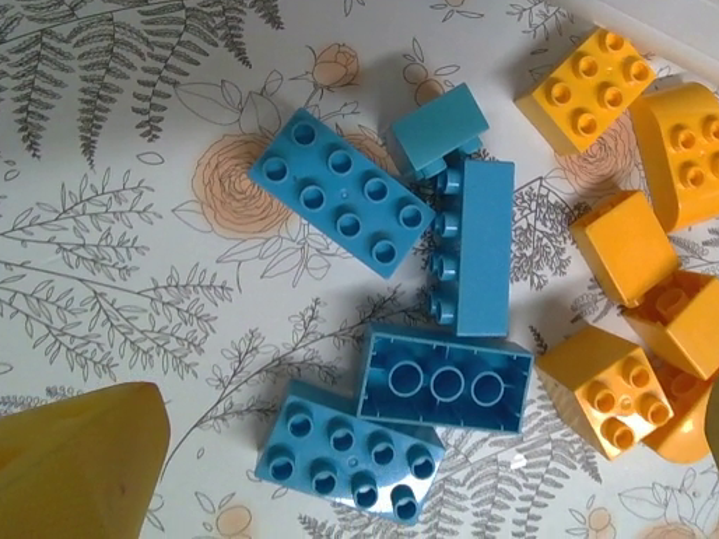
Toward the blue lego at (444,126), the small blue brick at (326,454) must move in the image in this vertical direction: up.
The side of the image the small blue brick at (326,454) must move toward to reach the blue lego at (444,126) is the right.
